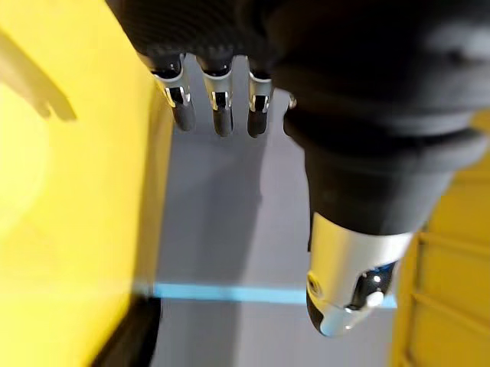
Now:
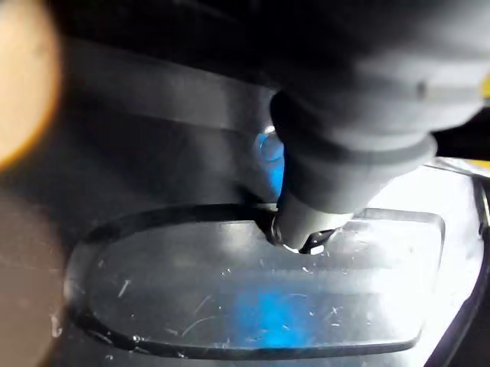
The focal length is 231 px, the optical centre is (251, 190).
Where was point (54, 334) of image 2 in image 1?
out of view
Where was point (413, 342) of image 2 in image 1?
out of view
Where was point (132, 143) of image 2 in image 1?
out of view
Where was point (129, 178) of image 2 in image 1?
out of view
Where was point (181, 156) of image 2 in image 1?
out of view
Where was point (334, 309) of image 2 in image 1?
out of view
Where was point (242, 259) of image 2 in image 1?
out of view
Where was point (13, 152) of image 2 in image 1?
out of view
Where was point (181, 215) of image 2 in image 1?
out of view
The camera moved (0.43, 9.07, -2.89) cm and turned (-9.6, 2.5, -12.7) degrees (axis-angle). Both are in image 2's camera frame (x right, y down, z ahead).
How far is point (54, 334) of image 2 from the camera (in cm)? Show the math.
Same point in image 1: out of view, so can't triangulate
Depth by eye ≈ 11.6 cm
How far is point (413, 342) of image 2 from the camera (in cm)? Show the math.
Same point in image 1: out of view, so can't triangulate
Depth by eye ≈ 16.2 cm
